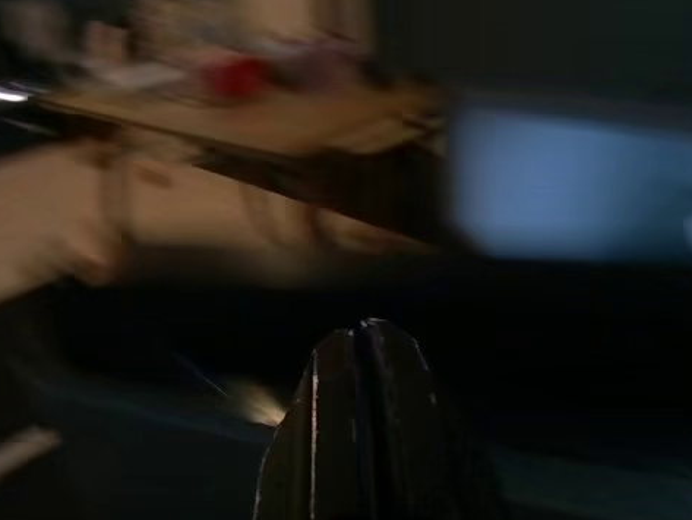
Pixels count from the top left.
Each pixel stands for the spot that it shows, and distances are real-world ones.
The segment joining the spot at pixel (419,451) and the spot at pixel (343,406) has a length of 1.3 cm.
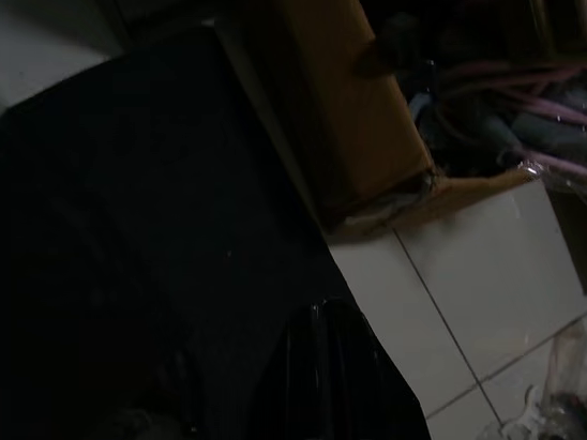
The segment joining the spot at pixel (577,411) and the spot at pixel (44,95) has a length of 88.8 cm.
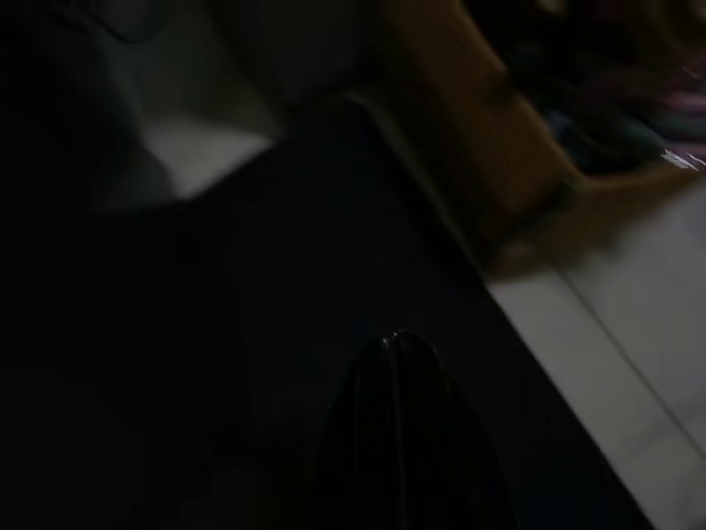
The segment joining the spot at pixel (206,84) and the spot at pixel (270,109) has a length of 13.2 cm.
